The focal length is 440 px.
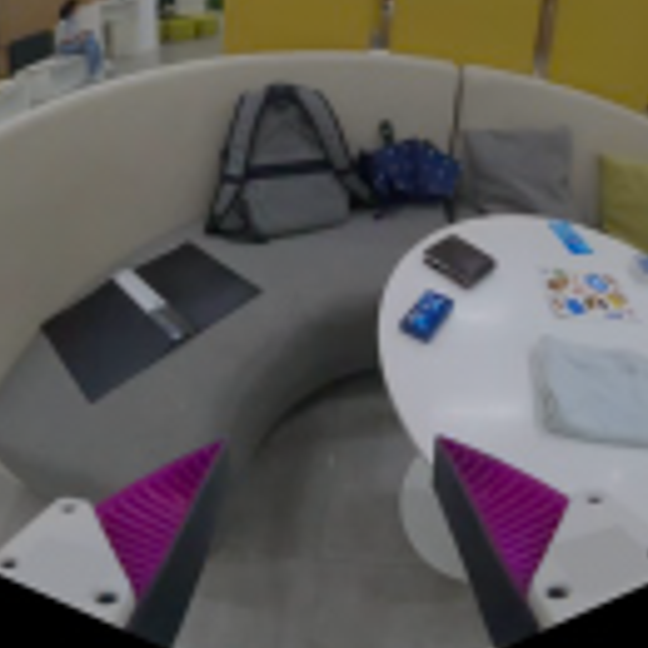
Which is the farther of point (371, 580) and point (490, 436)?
point (371, 580)

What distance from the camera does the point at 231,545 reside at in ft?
3.452

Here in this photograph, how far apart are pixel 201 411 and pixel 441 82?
1.292 meters

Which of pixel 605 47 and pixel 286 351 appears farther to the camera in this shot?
pixel 605 47

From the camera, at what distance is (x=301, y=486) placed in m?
1.195

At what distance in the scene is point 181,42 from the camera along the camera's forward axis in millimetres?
5599

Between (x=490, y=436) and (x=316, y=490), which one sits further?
(x=316, y=490)

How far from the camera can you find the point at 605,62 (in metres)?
1.214

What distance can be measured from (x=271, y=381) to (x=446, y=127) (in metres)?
1.086

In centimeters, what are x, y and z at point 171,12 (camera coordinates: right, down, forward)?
(-268.3, -525.2, 571.9)

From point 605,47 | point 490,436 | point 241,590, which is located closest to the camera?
point 490,436

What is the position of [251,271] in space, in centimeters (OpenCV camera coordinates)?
(-19.1, -13.6, 113.8)

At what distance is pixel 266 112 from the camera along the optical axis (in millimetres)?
1184

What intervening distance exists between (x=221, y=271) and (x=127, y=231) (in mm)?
311

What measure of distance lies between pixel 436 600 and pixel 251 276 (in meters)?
0.998

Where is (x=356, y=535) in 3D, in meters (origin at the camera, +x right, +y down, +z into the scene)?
(0.084, 0.581, 1.089)

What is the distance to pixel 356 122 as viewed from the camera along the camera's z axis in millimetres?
1371

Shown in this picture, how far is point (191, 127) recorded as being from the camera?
3.716 feet

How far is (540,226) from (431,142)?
23.75 inches

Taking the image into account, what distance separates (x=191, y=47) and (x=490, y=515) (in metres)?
6.861

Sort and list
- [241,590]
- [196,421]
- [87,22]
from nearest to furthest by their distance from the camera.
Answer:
1. [196,421]
2. [241,590]
3. [87,22]

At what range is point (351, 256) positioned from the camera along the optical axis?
1.203 m

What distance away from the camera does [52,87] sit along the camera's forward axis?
3.446 meters
